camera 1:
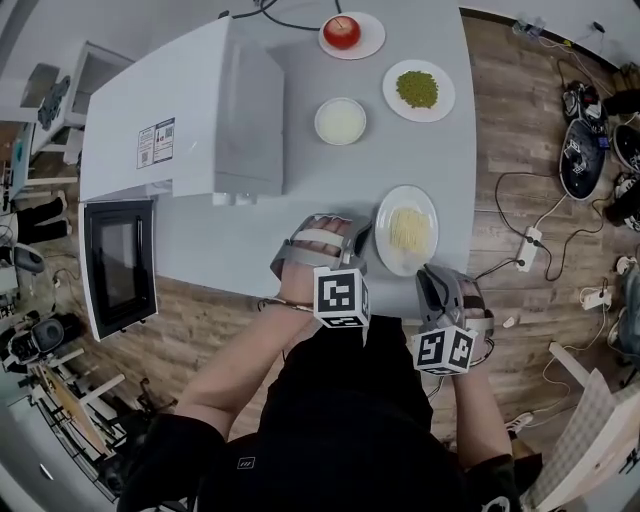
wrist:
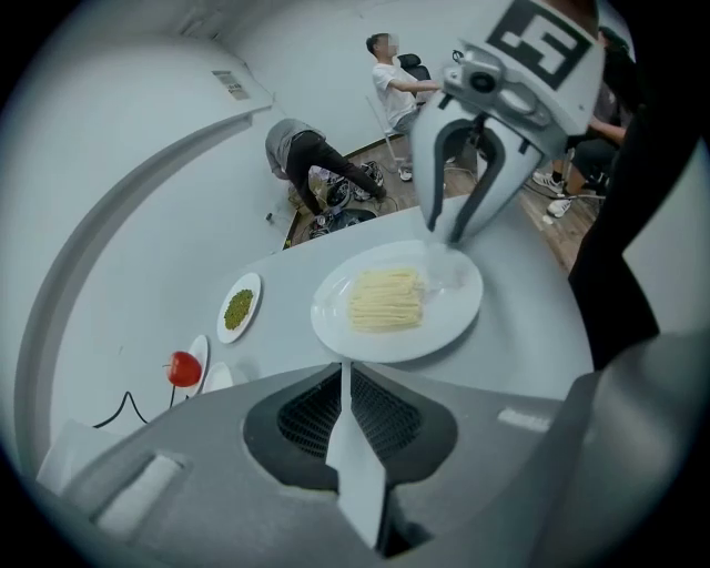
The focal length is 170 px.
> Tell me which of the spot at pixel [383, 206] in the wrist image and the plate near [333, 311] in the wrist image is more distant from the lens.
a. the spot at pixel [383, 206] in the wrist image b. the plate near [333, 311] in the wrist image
a
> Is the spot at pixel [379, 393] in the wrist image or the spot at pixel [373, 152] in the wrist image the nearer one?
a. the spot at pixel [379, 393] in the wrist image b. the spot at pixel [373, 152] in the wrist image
a
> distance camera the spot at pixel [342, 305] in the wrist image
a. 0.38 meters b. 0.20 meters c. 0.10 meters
b
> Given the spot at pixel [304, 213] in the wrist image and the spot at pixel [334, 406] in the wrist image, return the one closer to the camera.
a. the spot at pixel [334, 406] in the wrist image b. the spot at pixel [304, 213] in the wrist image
a
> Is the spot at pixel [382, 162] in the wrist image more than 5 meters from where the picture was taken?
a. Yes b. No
b
